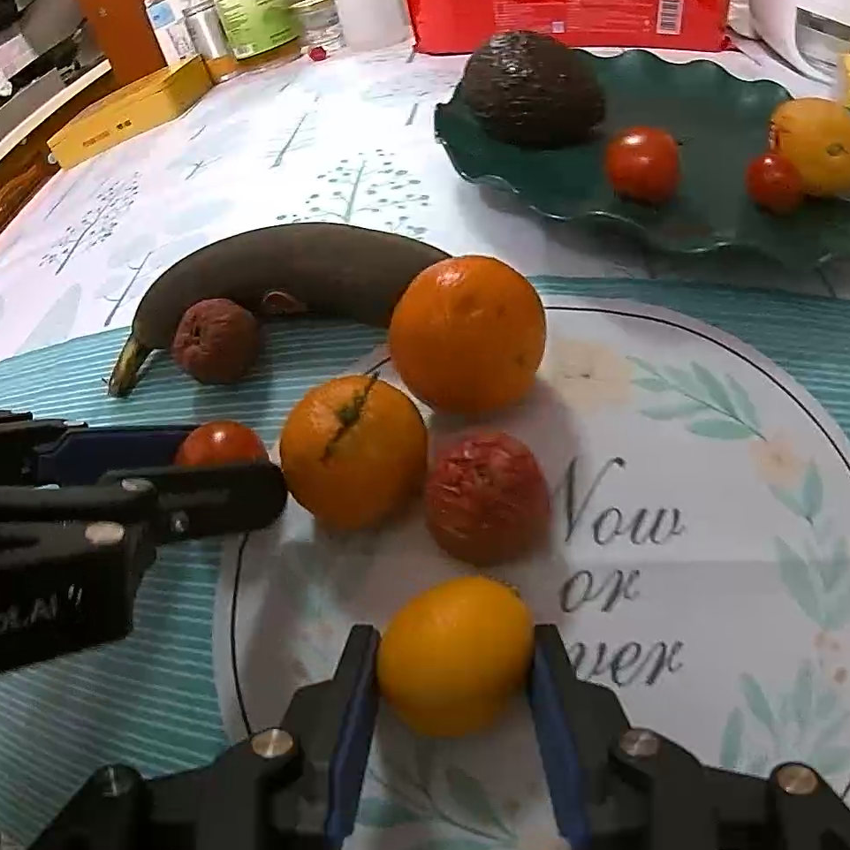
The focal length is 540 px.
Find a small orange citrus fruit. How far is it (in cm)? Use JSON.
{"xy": [467, 323], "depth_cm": 12.7}
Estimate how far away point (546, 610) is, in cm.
13.2
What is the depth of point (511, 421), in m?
0.159
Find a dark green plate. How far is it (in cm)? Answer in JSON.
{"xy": [717, 117], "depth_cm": 23.0}
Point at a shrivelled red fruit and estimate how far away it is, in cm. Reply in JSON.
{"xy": [487, 491], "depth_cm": 12.1}
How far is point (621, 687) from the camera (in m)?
0.120
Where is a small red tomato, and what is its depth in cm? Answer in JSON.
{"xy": [644, 164], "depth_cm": 17.6}
